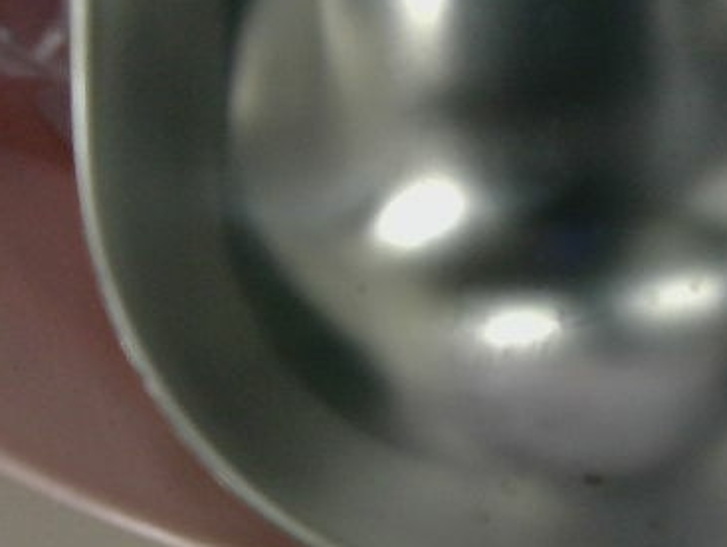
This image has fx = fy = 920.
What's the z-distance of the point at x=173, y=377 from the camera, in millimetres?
99
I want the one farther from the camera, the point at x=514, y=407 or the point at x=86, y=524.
point at x=86, y=524
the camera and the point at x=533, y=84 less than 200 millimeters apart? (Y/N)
Y.
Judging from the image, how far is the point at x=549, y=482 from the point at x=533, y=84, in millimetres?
48
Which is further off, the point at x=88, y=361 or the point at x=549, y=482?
point at x=88, y=361
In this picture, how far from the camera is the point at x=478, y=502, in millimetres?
105
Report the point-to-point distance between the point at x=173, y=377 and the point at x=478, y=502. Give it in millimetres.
37
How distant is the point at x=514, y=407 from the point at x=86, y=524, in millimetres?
178
